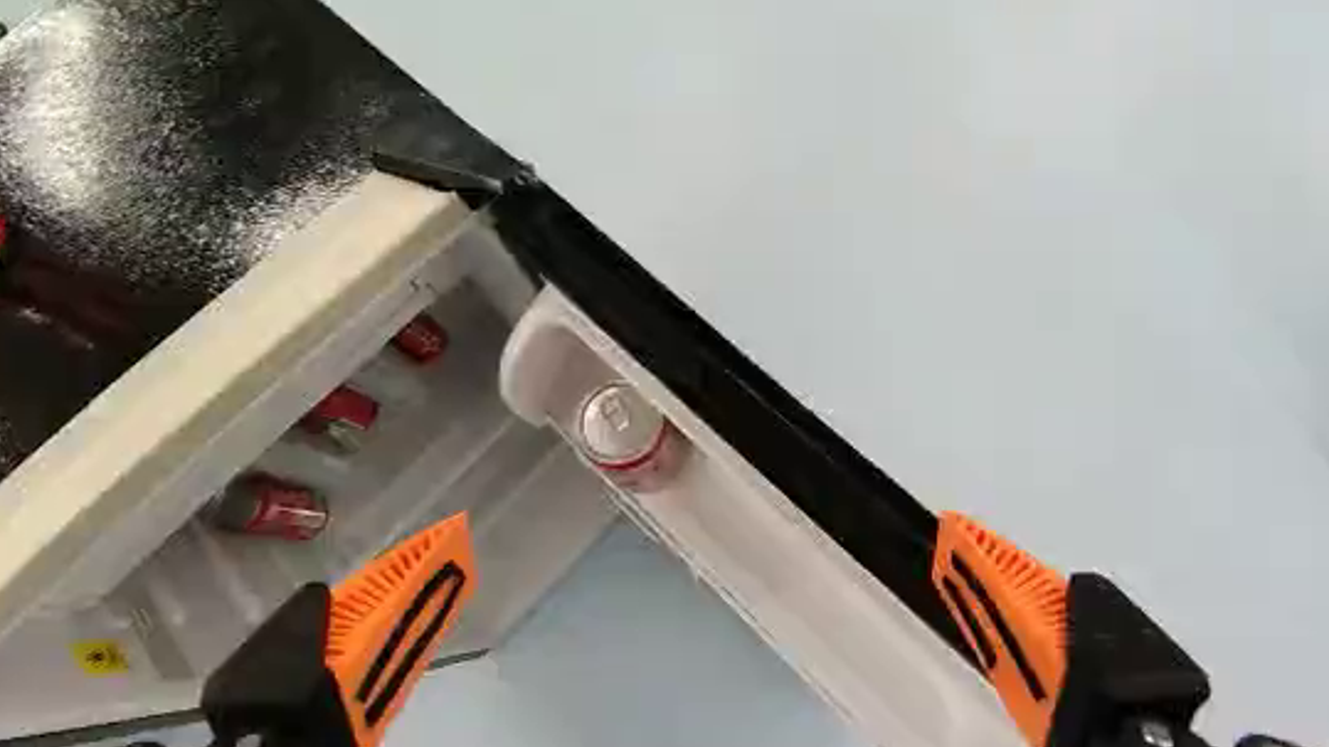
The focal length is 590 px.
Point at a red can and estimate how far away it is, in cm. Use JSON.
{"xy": [262, 506], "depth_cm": 57.8}
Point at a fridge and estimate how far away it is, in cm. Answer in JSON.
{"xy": [321, 279], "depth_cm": 30.9}
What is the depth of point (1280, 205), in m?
1.173
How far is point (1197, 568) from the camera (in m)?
0.965
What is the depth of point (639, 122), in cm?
136.5
